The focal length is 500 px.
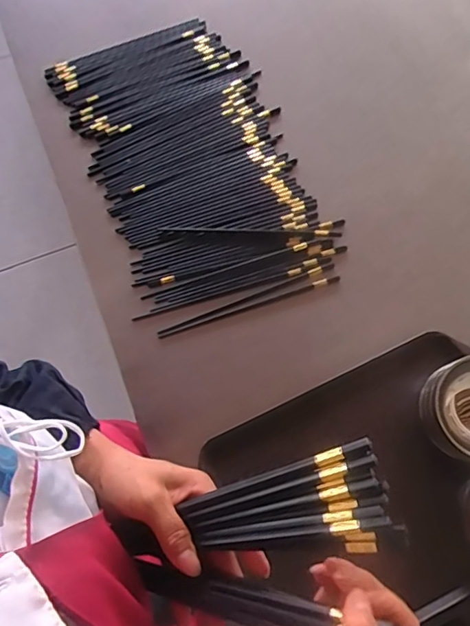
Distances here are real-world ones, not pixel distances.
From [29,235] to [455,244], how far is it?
1.305 meters

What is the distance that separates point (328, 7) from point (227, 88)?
0.249 m

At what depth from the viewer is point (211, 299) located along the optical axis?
0.711 metres

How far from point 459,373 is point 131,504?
397 millimetres

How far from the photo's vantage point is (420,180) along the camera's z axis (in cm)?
75.2

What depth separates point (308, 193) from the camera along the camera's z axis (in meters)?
0.756

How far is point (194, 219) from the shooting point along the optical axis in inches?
29.34

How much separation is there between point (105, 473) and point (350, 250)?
0.477 m

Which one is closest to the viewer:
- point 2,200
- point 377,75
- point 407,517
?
point 407,517

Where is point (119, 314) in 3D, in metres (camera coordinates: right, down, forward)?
(-0.162, 0.002, 0.705)

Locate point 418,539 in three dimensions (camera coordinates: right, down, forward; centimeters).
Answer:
(23.4, 28.9, 63.9)

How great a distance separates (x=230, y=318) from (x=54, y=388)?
0.308 metres

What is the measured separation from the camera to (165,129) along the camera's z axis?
2.569 feet

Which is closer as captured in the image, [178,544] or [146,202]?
[178,544]

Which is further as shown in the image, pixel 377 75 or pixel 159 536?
pixel 377 75

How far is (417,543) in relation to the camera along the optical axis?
639 mm

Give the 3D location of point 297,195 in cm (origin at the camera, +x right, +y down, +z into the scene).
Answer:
(9.3, -17.6, 75.1)

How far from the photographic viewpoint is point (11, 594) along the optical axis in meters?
0.233

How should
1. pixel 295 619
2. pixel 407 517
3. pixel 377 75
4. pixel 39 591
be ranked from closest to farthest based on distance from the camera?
pixel 39 591 < pixel 295 619 < pixel 407 517 < pixel 377 75

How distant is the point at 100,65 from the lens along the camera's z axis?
0.817 metres

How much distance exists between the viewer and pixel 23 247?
1.589 meters

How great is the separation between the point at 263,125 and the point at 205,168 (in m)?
0.117

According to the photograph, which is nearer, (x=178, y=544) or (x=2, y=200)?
(x=178, y=544)
